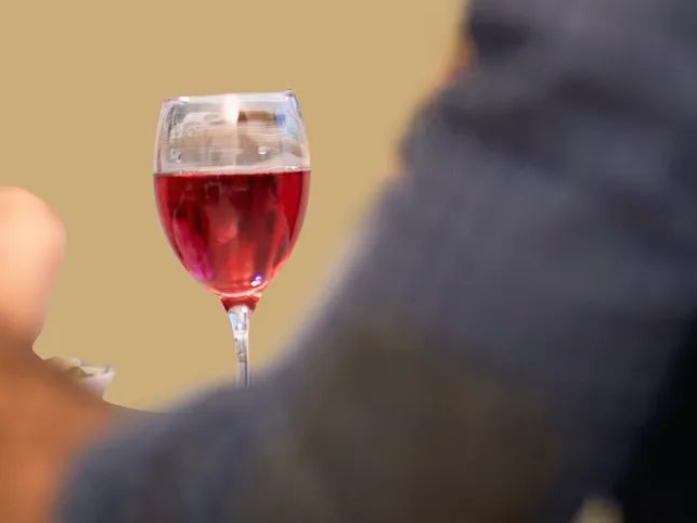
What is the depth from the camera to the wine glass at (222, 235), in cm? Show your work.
Opposite edges: (241, 92), (241, 380)
Actual size parallel to the image plane ≈ 13.2 cm
Size in pixels = 380 − 92 = 288 px
Focal length ≈ 4810 px
Depth = focal length × actual size ÷ size in pixels = 4810 × 13.2 ÷ 288 = 220.5 cm
